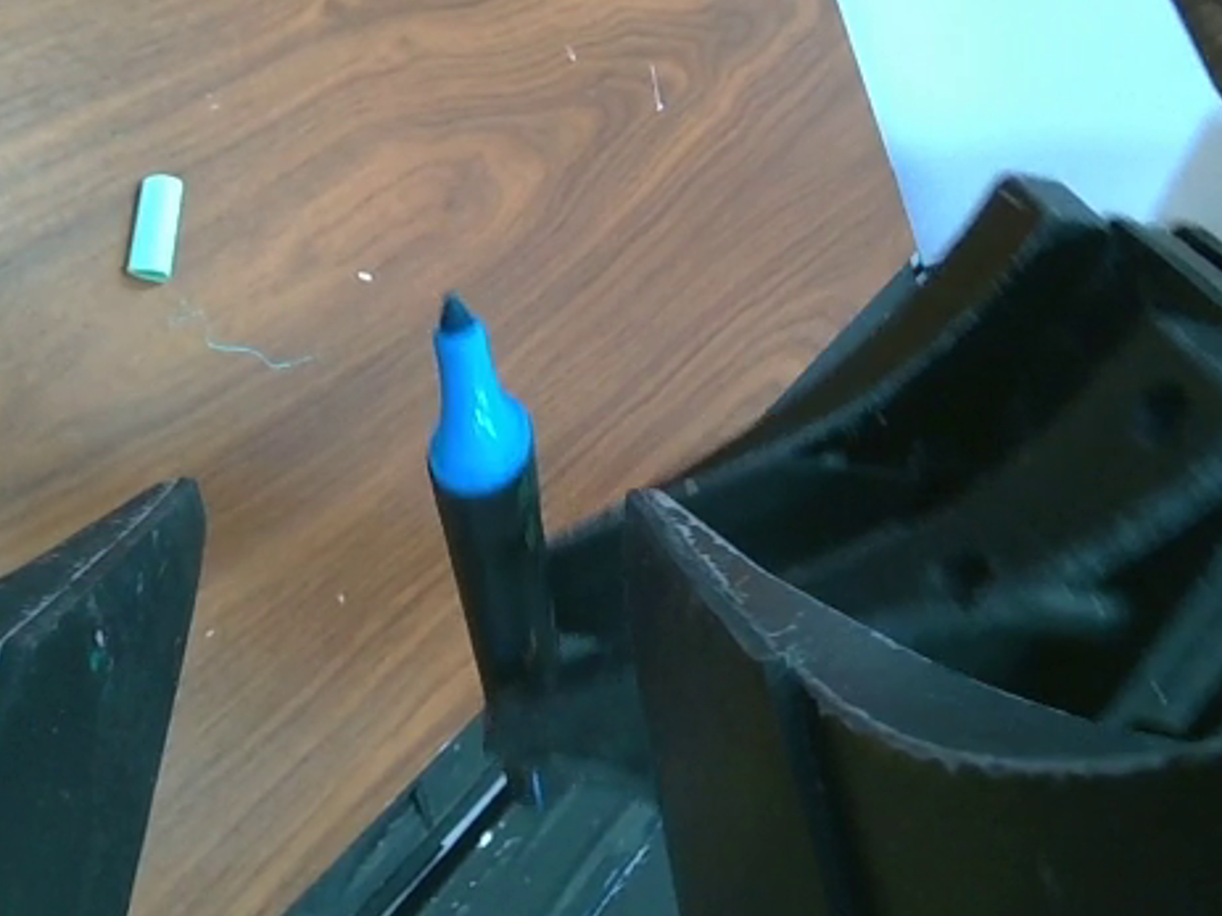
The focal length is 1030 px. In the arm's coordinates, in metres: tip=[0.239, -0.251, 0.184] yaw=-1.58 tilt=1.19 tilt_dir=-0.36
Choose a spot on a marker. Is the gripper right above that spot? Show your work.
Marker: at (497, 555)
Going straight down, the gripper lands at: (10, 531)
Error right in the image ≈ 0.020 m
Error up in the image ≈ -0.007 m
Image right, in the arm's axes = (cos(yaw), sin(yaw)) = (cos(-1.58), sin(-1.58)) = (-0.009, -1.000)
Image up, in the arm's axes = (-sin(yaw), cos(yaw)) = (1.000, -0.009)
Move = error right · image right + error up · image up = 0.020 · (-0.009, -1.000) + (-0.007) · (1.000, -0.009) = (-0.007, -0.020) m
Goal = tip + move = (0.239, -0.251) + (-0.007, -0.020) = (0.232, -0.271) m
Distance to move = √((-0.007)² + (-0.020)²) = 0.021 m
Lined up (within 0.02 m)? 0.021 ≥ 0.02, so no
